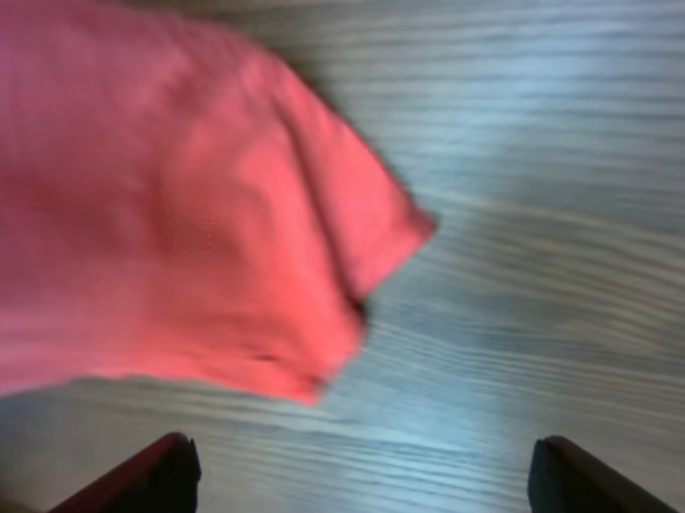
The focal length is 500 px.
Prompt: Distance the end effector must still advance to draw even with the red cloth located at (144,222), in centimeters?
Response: Roughly 24.1 cm.

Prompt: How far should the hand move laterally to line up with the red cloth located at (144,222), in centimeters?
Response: Around 14.5 cm to the left.

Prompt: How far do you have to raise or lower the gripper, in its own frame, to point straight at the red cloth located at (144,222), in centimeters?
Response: It's 3.3 cm down in the gripper's frame.

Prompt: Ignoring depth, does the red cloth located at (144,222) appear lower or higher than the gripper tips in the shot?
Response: In the shot, the red cloth located at (144,222) appears higher than the gripper tips.

